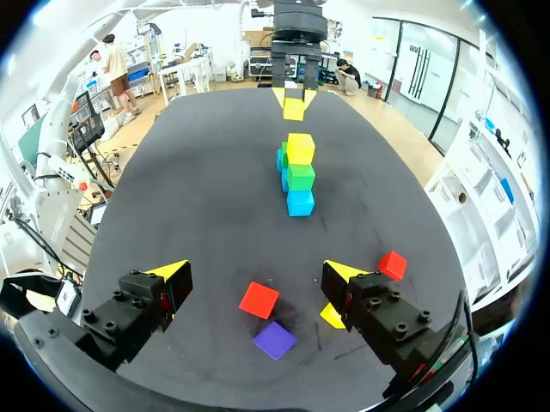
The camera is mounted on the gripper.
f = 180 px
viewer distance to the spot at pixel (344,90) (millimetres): 3050
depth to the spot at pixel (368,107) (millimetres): 2603
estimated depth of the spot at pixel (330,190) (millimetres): 289
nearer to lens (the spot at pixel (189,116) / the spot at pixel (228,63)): spot at pixel (189,116)
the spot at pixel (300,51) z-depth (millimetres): 193
